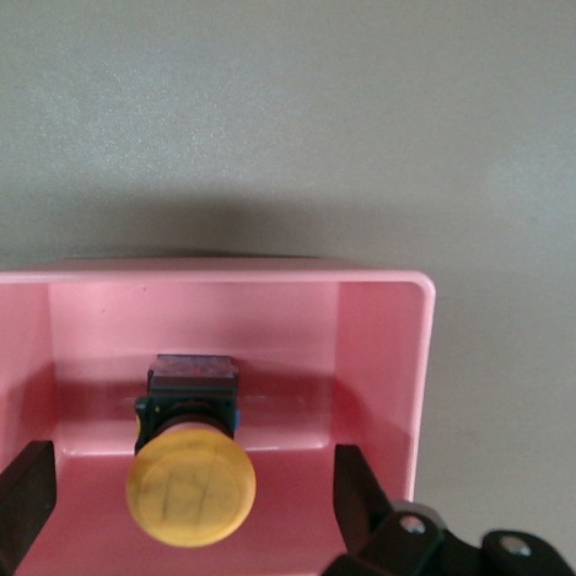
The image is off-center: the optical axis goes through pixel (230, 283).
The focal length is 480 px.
Give the yellow button's coordinates in the camera frame, in cm, with axes x forward, y right, z down. Answer: 13.5, -1.1, 5.7
